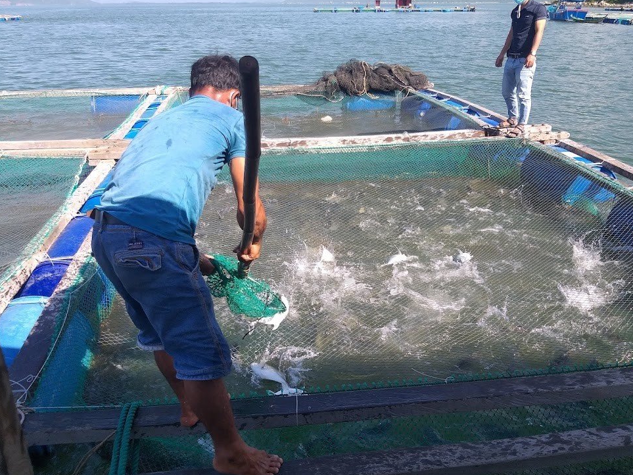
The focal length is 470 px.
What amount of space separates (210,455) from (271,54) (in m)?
22.2

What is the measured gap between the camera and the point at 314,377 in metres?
3.55

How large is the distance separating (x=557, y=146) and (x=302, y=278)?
4.09 m

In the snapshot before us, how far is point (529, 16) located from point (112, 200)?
630cm

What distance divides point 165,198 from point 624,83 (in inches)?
694

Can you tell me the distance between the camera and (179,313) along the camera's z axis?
1894 mm

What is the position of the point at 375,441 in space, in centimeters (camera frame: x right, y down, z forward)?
(36, 127, 294)

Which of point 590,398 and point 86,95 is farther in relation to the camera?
point 86,95

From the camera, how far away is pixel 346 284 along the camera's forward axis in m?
4.66

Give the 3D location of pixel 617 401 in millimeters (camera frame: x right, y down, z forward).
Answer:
(1991, 1087, 3093)

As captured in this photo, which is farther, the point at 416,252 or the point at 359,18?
the point at 359,18

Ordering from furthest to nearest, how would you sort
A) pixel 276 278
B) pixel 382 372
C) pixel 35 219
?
pixel 35 219 > pixel 276 278 > pixel 382 372

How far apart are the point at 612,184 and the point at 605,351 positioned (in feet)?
6.62

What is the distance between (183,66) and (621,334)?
18.1 metres

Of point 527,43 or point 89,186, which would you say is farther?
point 527,43

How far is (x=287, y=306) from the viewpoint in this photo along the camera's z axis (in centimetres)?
408

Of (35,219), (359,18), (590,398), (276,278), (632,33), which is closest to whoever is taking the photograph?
(590,398)

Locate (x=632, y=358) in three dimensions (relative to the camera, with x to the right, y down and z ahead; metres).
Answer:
(2.47, 0.94, 3.65)

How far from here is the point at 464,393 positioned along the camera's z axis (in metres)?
2.20

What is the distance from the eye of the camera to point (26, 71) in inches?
711

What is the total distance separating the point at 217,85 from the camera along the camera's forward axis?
2.21m

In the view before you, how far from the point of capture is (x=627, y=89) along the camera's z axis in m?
14.3

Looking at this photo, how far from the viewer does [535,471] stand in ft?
9.05
